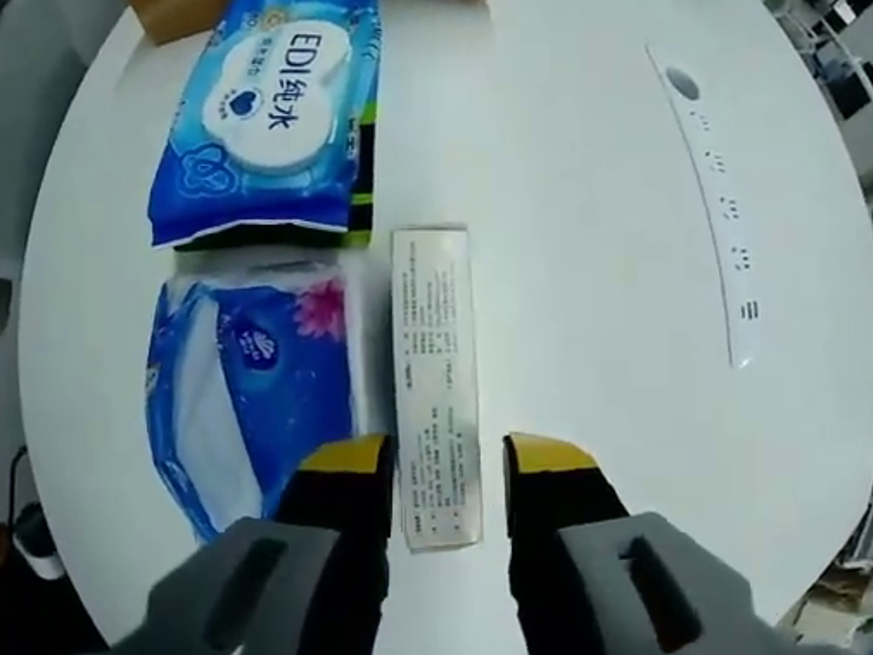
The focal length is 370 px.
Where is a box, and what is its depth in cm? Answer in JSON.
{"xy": [433, 291], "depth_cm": 12.3}
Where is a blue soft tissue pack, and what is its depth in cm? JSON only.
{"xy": [260, 152], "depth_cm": 14.5}
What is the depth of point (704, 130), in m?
0.245
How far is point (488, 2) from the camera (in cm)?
24.1
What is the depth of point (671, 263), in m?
0.209
